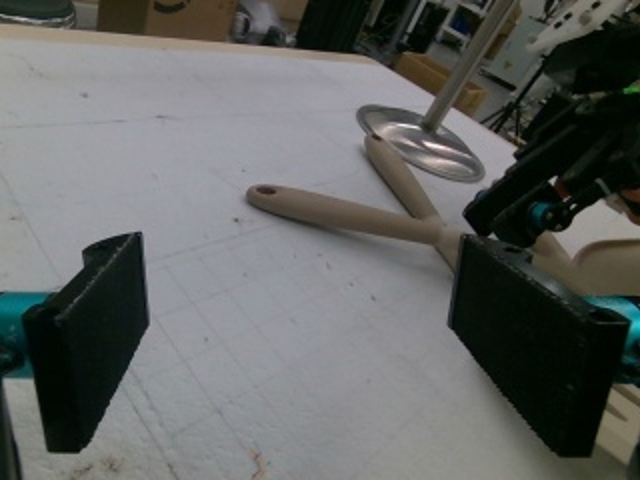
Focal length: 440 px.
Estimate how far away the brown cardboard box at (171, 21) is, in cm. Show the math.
True size ≈ 56.8 cm
Edge pixels: (99, 21), (231, 21)
Size in the image = 231 − 99 = 132 px
Depth = focal length × true size / size in the image = 440 × 56.8 / 132 = 189.3 cm
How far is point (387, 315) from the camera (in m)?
0.236
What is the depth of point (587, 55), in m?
0.249
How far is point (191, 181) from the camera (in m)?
0.272
